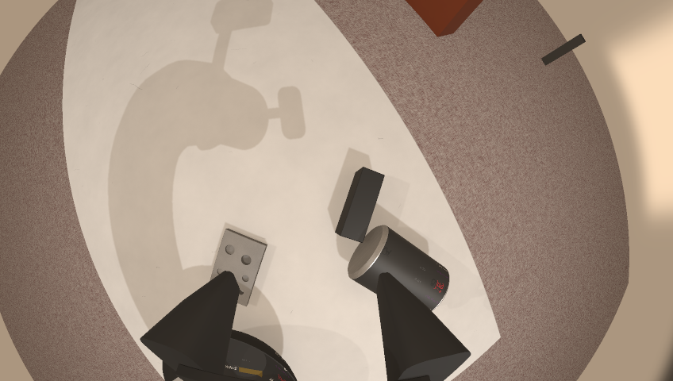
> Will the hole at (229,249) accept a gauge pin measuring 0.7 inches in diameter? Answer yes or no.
No.
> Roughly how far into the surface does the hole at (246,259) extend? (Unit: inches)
0.4 inches.
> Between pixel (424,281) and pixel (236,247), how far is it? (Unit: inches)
8.9 inches.
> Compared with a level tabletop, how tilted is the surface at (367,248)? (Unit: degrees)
90 deg.
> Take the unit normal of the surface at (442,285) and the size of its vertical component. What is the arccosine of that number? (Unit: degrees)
22 deg.
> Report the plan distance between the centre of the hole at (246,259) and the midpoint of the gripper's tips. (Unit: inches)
3.0 inches.
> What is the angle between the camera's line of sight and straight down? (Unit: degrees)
10 deg.
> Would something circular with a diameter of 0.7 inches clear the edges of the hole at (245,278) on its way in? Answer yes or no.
No.
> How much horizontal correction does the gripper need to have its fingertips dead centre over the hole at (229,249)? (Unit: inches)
3.7 inches.
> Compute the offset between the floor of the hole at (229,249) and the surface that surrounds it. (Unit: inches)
0.2 inches.
